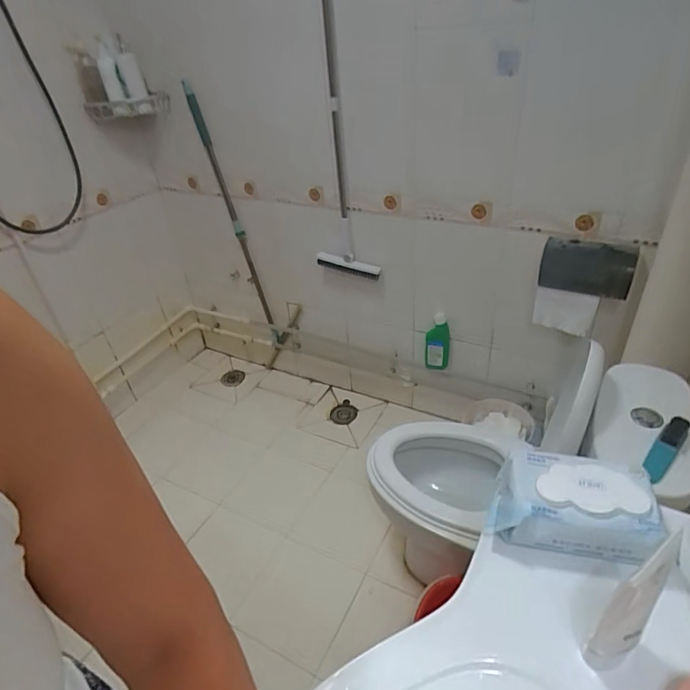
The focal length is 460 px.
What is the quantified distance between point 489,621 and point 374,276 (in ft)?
4.563

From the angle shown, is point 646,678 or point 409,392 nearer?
point 646,678

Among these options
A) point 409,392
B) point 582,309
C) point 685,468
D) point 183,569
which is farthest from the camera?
point 409,392

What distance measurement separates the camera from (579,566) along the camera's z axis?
545 millimetres

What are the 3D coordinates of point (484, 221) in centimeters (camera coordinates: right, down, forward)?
(44.9, -39.8, 146.4)

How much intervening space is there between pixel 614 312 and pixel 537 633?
1071 mm

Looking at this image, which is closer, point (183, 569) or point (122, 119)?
point (183, 569)

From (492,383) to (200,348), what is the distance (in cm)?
159.5

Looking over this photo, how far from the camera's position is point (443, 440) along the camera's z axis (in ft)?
4.537

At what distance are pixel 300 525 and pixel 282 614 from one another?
0.960 ft

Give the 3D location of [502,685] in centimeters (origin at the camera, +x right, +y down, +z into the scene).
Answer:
(15.8, 34.1, 46.4)

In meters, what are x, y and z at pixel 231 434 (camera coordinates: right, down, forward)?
(-0.525, 0.415, 2.151)

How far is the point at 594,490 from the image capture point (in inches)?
21.24

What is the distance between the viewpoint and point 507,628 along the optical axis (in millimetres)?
503

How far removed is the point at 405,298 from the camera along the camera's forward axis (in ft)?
6.205

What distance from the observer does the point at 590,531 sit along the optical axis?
515 millimetres

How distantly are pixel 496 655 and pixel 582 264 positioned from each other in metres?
1.148

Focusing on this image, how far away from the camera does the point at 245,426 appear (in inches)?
86.10

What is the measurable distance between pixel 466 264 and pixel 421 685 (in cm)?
137.6

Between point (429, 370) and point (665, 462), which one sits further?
point (429, 370)

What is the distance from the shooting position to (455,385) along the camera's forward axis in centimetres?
188.2

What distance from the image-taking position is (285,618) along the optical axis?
57.94 inches

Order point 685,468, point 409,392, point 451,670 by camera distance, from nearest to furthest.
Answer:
point 451,670 → point 685,468 → point 409,392
